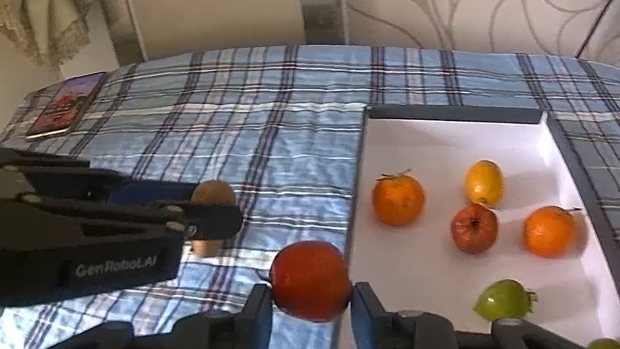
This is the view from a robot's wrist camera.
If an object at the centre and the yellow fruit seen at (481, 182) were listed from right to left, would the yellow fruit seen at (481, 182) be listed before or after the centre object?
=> Before.
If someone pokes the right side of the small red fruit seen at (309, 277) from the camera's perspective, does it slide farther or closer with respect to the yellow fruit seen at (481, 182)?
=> Farther.
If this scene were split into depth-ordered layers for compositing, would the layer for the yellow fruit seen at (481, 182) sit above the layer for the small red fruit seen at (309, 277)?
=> No.
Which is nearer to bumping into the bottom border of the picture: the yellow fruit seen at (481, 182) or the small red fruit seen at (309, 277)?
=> The small red fruit.
